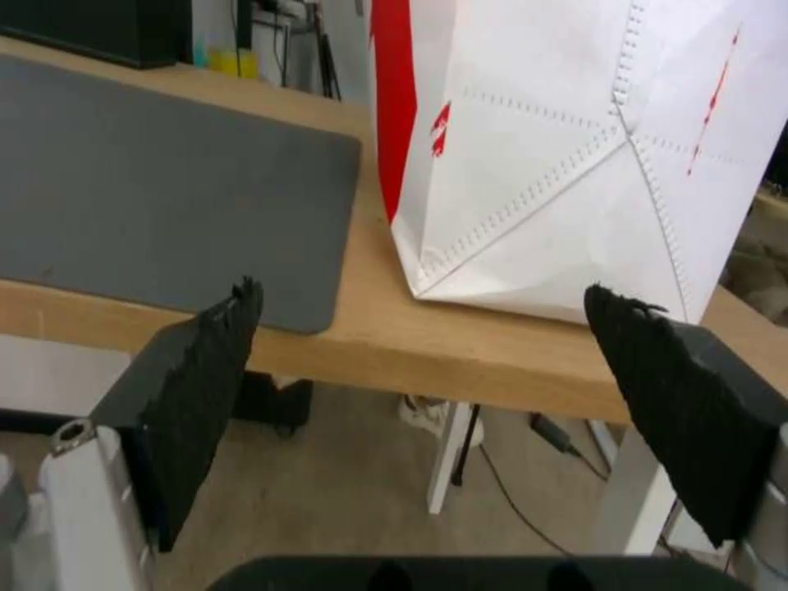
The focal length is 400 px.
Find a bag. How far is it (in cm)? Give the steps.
Pixel: (565, 156)
Edge pixels: (378, 162), (767, 162)
Apparent size = 767 - 378 = 389 px
True size: about 22.7 cm
Distance from the camera = focal length * true size / apparent size = 400 * 22.7 / 389 = 23.3 cm
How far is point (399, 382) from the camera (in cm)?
21.1
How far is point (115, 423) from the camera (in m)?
0.074
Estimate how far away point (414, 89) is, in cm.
22.6
